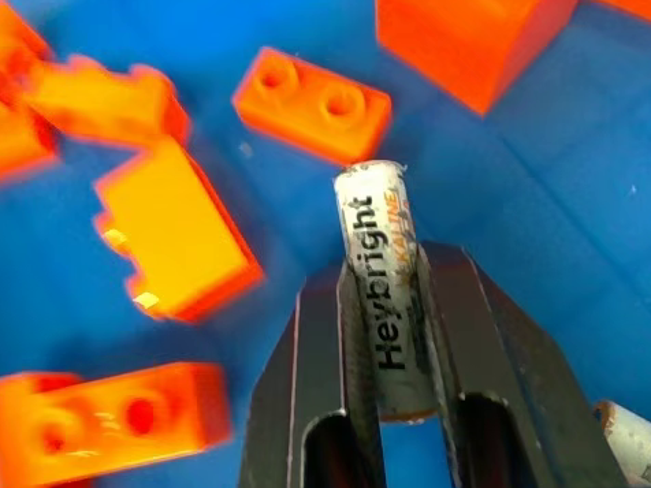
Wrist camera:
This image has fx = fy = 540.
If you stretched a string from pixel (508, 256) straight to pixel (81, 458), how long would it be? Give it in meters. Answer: My estimate is 0.092 metres.
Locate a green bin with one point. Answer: I can't answer that: there isn't a green bin in the photo.
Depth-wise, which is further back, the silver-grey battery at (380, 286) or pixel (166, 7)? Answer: Pixel (166, 7) lies farther out.
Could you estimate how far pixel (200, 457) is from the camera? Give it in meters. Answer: 0.112 metres from the camera.
